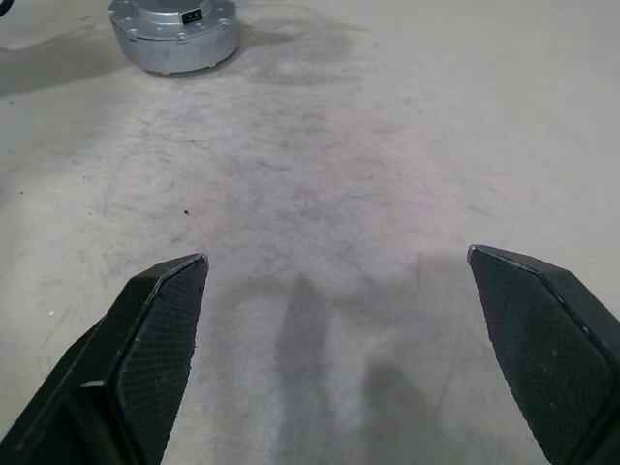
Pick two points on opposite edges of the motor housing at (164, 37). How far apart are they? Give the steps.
True size ≈ 8.9 cm
Edge pixels: (116, 37), (238, 37)
Apparent size = 238 - 116 = 122 px
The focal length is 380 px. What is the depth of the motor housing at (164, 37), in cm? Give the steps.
Distance from the camera = focal length · true size / apparent size = 380 · 8.9 / 122 = 27.7 cm
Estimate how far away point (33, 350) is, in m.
0.16
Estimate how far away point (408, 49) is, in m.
0.31
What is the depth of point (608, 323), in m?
0.06
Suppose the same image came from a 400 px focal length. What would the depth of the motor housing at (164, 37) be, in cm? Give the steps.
Distance from the camera = focal length · true size / apparent size = 400 · 8.9 / 122 = 29.2 cm
